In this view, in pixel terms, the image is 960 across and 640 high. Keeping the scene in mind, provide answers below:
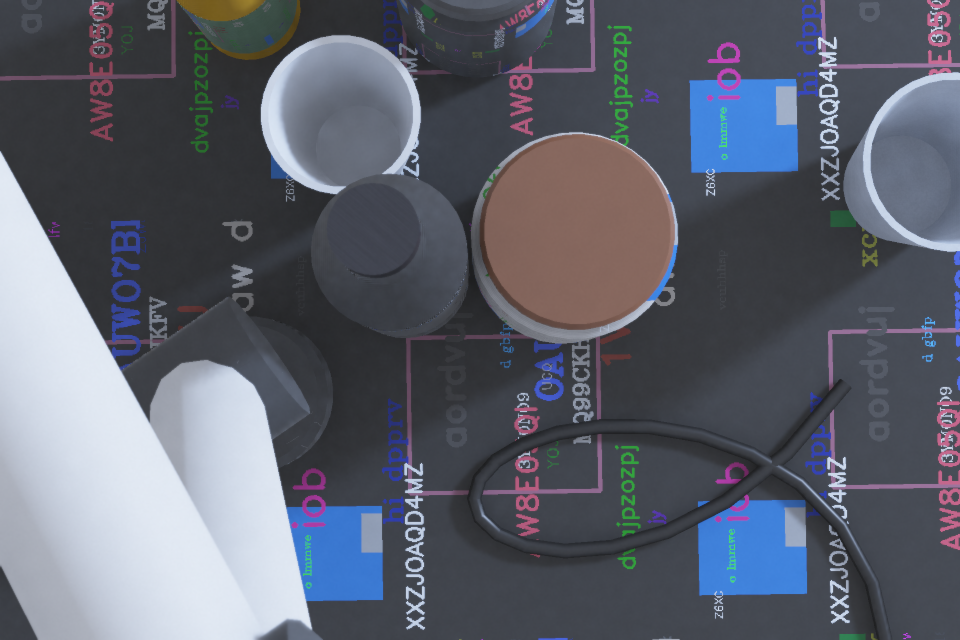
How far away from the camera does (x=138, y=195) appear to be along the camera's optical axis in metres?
0.747

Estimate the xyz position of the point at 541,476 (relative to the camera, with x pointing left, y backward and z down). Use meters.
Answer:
(-0.029, -0.742, 0.073)

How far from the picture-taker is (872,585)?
2.408 feet

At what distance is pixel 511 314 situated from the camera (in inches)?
25.43

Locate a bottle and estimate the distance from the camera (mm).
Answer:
(391, 255), 515 mm

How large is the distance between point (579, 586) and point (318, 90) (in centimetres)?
25.8

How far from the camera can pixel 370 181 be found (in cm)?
59.9

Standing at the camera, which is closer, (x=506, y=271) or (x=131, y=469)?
(x=131, y=469)

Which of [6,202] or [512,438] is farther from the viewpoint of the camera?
[512,438]

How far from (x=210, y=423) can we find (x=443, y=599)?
0.265 metres

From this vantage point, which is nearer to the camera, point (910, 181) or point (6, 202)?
point (6, 202)

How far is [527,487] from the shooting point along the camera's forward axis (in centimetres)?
74.2

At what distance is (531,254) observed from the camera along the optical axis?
0.628 m

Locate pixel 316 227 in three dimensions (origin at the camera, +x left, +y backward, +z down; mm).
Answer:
(62, -605, -35)

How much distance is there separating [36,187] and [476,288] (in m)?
0.213

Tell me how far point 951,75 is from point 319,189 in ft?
0.880

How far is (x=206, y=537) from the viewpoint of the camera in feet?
1.099

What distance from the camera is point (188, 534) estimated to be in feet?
1.079
